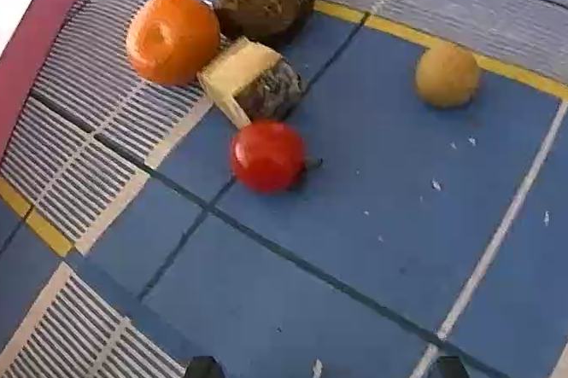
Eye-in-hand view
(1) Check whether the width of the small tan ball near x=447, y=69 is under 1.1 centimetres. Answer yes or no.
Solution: No.
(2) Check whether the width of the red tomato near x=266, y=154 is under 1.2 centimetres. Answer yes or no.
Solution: No.
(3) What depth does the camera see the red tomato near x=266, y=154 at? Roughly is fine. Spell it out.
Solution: Eighteen centimetres.
